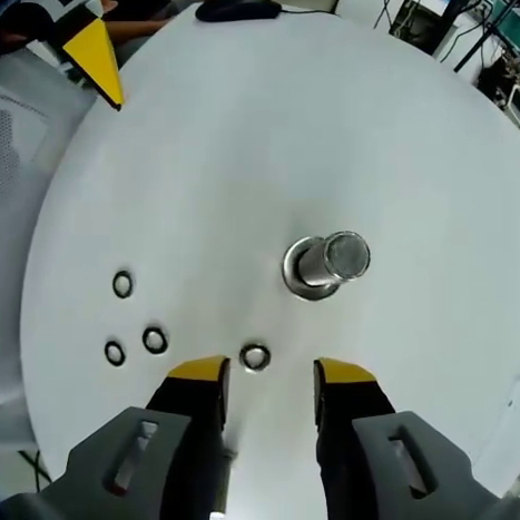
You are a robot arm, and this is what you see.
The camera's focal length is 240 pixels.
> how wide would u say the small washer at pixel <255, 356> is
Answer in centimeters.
1.8 centimeters
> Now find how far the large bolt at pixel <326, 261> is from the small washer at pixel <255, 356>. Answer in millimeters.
86 millimeters
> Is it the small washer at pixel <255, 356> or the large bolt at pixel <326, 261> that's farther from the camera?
the small washer
